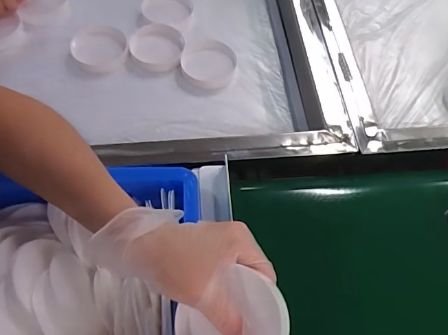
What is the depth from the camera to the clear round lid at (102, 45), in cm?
54.0
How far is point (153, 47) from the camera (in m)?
0.540
